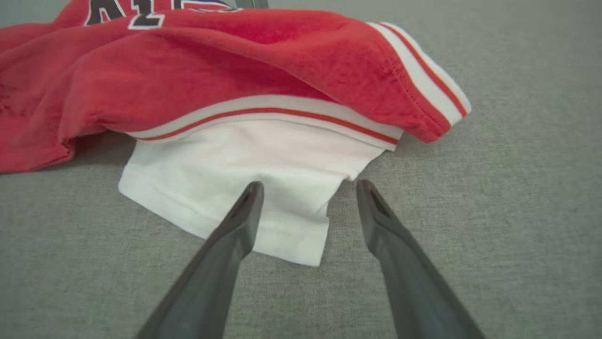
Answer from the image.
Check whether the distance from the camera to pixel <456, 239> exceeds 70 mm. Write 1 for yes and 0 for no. 1
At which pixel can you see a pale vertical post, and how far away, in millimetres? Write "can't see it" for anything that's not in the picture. can't see it
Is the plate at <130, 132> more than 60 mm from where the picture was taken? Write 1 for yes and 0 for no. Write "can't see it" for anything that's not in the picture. can't see it
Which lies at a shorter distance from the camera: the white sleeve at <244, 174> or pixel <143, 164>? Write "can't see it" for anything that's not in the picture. That's the white sleeve at <244, 174>.
